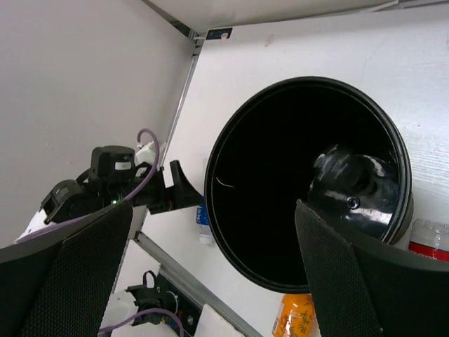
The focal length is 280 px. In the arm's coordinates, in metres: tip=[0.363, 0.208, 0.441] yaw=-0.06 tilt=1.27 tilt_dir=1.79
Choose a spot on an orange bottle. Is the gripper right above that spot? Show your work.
Orange bottle: pixel (293, 322)
Spot straight below the gripper: (386, 235)
Offset right in the picture ≈ -0.148 m
Offset up in the picture ≈ -0.144 m
Picture right, in the arm's axes = (cos(yaw), sin(yaw)) = (cos(-0.06), sin(-0.06)) = (0.998, -0.060)
Picture up, in the arm's axes = (-sin(yaw), cos(yaw)) = (0.060, 0.998)
Move = offset right · picture right + offset up · picture up = -0.148 · (0.998, -0.060) + (-0.144) · (0.060, 0.998) = (-0.156, -0.135) m
Target = tip + move = (0.363, 0.208) + (-0.156, -0.135) = (0.207, 0.073) m
Length of the move = √((-0.156)² + (-0.135)²) = 0.206 m
Lined up (within 0.02 m)? 0.206 ≥ 0.02, so no
